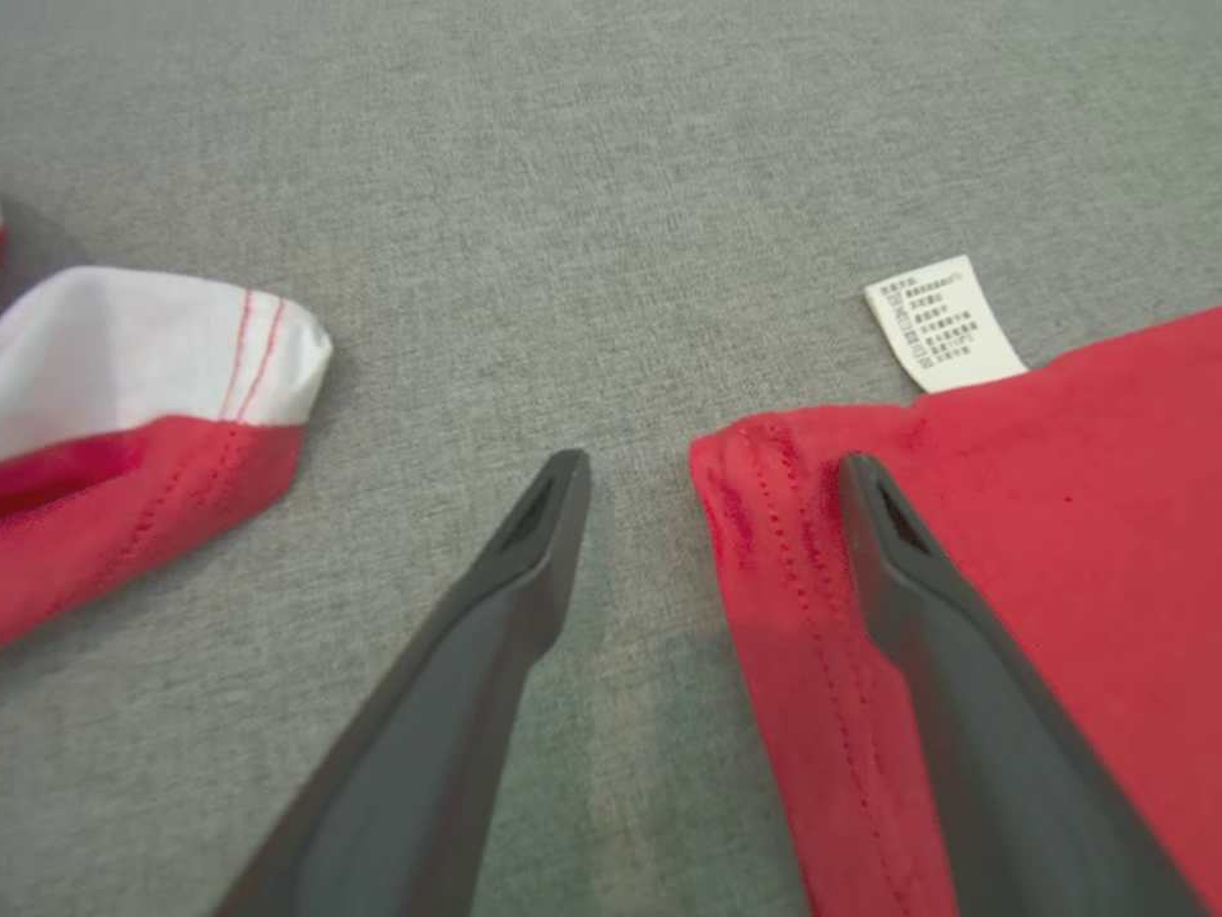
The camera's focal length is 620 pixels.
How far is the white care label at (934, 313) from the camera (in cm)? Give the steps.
True size ≈ 2.9 cm
Edges: (912, 271), (972, 383)
Size in pixels = √((972 - 912)² + (383 - 271)²) = 127 px
Distance from the camera = focal length × true size / size in pixels = 620 × 2.9 / 127 = 14.2 cm
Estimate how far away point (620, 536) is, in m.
0.12
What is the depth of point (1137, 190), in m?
0.16
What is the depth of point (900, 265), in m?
0.14
